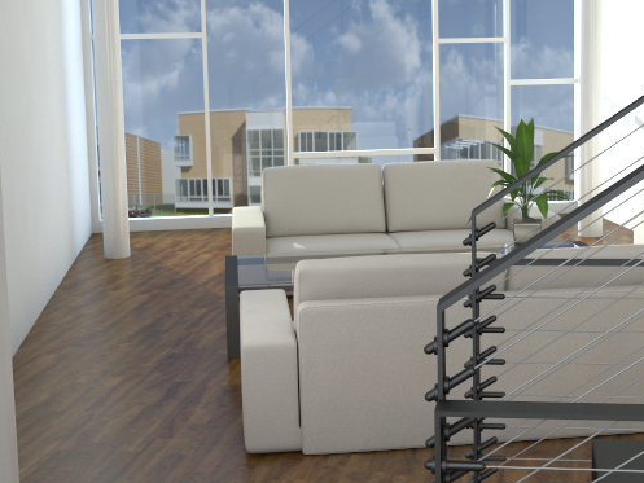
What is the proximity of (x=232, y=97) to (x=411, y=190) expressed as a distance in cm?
207

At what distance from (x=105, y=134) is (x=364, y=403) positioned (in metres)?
3.63

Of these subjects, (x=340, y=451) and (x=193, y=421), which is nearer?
(x=340, y=451)

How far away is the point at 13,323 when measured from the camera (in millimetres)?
4652

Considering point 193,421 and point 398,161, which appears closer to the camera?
point 193,421

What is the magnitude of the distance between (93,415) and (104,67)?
311 cm

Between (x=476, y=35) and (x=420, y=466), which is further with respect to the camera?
(x=476, y=35)

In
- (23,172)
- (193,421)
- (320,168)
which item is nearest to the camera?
(193,421)

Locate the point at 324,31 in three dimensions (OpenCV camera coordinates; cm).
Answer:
(2, -141, 764)

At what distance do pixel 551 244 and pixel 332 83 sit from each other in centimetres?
294

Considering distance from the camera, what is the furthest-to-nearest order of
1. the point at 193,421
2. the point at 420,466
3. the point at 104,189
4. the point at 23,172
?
the point at 104,189 → the point at 23,172 → the point at 193,421 → the point at 420,466

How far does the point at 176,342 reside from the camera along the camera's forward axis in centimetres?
475

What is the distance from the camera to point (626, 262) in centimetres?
248

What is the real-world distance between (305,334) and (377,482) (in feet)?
1.53

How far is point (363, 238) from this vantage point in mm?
5719

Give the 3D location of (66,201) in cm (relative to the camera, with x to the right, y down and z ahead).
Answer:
(-140, -22, 641)

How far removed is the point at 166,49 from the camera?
298 inches

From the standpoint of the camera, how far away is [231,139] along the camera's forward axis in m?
7.70

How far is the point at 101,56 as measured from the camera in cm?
650

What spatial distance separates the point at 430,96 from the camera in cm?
779

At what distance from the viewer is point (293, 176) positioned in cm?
602

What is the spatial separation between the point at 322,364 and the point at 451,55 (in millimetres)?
4774

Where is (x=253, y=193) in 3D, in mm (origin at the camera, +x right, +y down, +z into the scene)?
(-461, -325, 7773)
